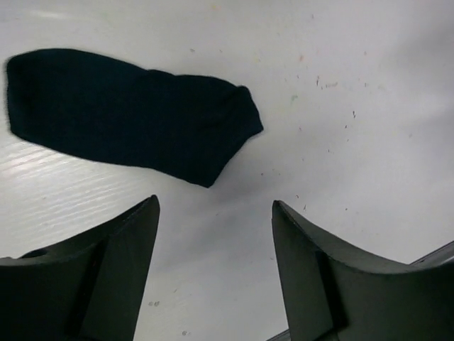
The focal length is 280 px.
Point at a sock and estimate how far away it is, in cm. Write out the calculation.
Position in the image: (82, 104)
Endpoints: (119, 164), (141, 68)
Apparent size = √((141 − 119)² + (164 − 68)²) = 98 px
True size ≈ 8.0 cm
Depth = focal length × true size / apparent size = 280 × 8.0 / 98 = 22.9 cm
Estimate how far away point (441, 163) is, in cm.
31.4
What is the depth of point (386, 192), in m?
0.298
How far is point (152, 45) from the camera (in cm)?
23.2
